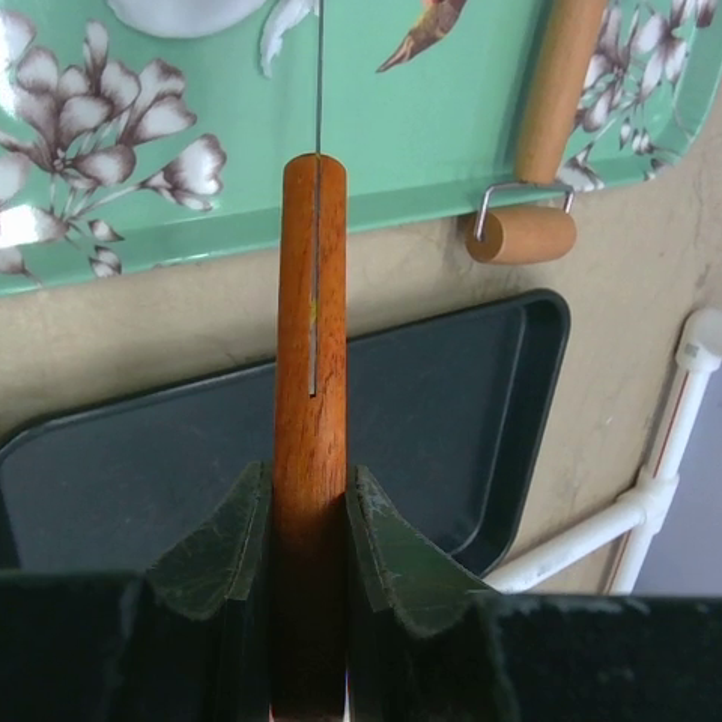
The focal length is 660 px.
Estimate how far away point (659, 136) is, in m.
0.398
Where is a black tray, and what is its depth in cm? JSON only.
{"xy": [94, 488], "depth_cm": 29.9}
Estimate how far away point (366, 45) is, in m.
0.270
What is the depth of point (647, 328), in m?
0.509
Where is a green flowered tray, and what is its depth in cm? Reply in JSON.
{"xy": [30, 149], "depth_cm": 22.1}
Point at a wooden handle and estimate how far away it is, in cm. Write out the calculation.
Location: (310, 432)
Endpoints: (274, 436), (345, 437)
Span in the image = sqrt((345 - 274)^2 + (437 - 436)^2) = 71 px
Actual span: about 1.4 cm
Depth = focal length * actual span / span in the image = 660 * 1.4 / 71 = 13.0 cm
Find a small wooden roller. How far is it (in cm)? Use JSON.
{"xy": [527, 232], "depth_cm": 32.8}
